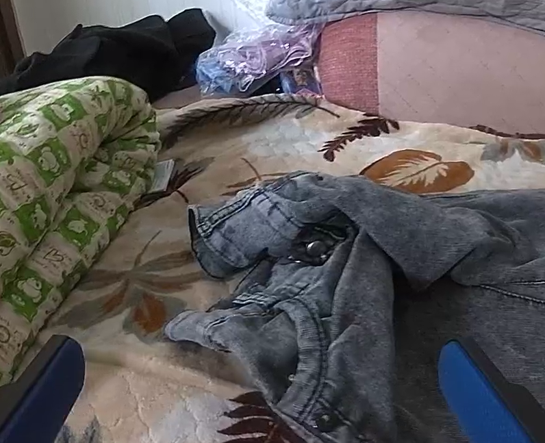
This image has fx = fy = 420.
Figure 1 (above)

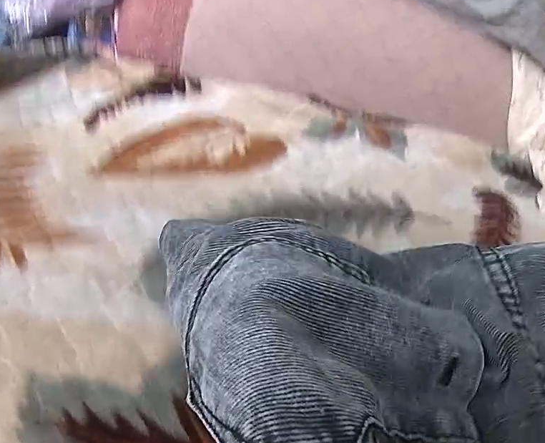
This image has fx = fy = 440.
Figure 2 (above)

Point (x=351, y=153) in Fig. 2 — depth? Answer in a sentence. As far as I can tell, point (x=351, y=153) in Fig. 2 is 0.436 meters from the camera.
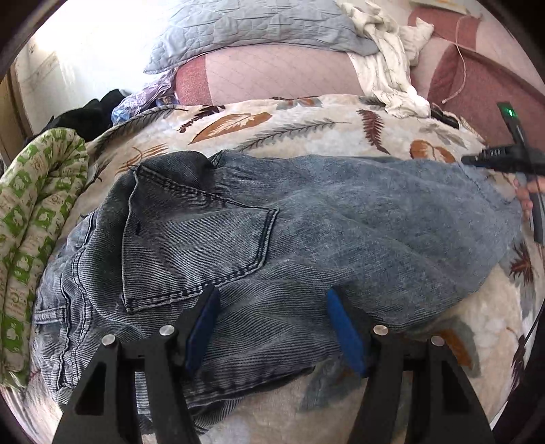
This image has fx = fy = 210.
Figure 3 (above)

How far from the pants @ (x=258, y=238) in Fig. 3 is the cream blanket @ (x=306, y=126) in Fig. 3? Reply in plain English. Straight-line distance, the cream blanket @ (x=306, y=126) in Fig. 3 to the pants @ (x=258, y=238) in Fig. 3: 0.284 meters.
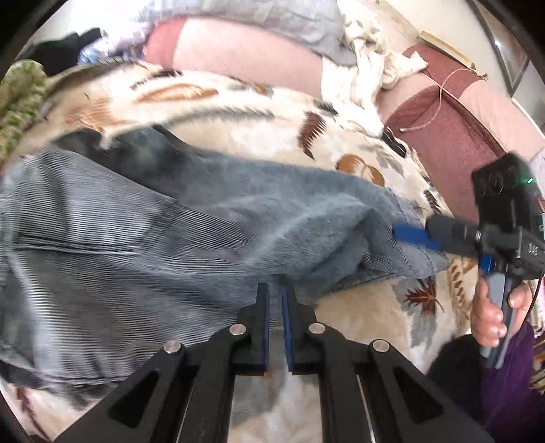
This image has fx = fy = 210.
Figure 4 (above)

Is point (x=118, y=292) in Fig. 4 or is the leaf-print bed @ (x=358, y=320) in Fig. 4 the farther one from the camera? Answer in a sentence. Comparing point (x=118, y=292) in Fig. 4 with the leaf-print bed @ (x=358, y=320) in Fig. 4, the object at greater depth is the leaf-print bed @ (x=358, y=320) in Fig. 4.
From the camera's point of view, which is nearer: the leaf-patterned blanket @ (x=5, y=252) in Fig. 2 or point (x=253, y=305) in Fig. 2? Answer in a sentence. The leaf-patterned blanket @ (x=5, y=252) in Fig. 2 and point (x=253, y=305) in Fig. 2 differ in depth, and the closer of them is point (x=253, y=305) in Fig. 2.
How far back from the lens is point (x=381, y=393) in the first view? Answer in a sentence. The camera sees point (x=381, y=393) in the first view at a depth of 0.221 meters.
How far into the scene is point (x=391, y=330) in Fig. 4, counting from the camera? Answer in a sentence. Point (x=391, y=330) in Fig. 4 is at a depth of 0.193 meters.
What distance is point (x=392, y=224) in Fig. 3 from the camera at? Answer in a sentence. From the lens, point (x=392, y=224) in Fig. 3 is about 0.153 meters away.
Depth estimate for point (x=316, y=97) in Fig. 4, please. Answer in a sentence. Point (x=316, y=97) in Fig. 4 lies at roughly 0.517 meters from the camera.
